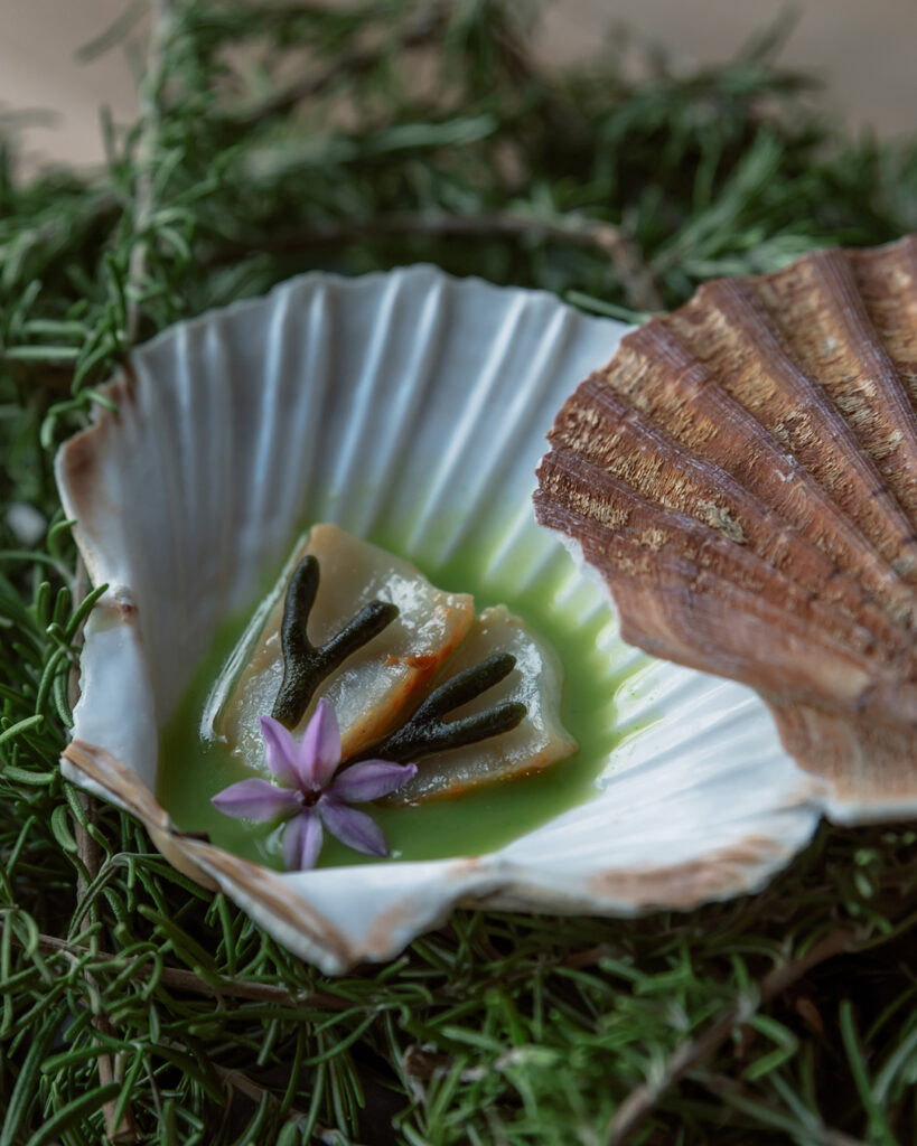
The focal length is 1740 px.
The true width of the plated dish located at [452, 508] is 11.7 centimeters.
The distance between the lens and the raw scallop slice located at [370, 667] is 24.7 centimeters.
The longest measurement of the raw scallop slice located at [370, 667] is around 4.2 centimeters.
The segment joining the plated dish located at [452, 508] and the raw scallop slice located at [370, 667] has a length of 4.1 centimeters.
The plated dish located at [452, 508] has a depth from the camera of 27.8 centimeters.
